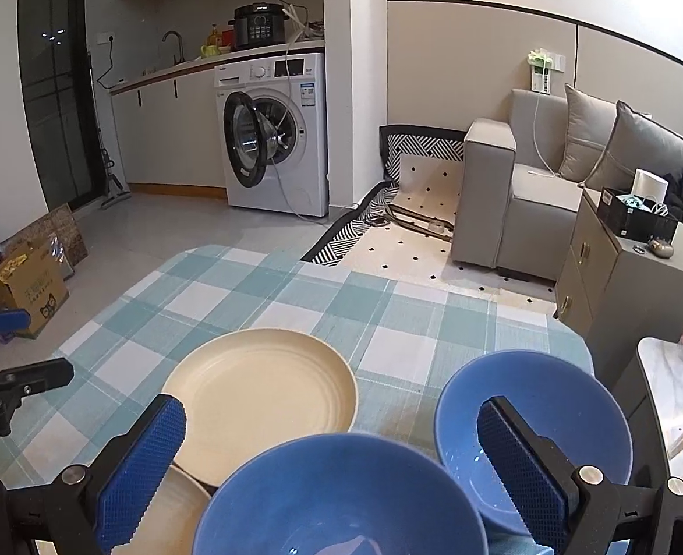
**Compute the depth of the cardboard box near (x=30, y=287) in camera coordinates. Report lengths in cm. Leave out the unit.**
100.6

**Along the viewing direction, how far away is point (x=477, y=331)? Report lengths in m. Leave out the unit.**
0.415

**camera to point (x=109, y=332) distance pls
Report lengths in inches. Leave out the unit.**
16.5

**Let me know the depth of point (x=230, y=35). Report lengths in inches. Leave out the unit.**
71.0

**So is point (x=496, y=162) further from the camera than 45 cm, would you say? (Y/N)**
Y

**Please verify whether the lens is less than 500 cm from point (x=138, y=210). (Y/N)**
Y

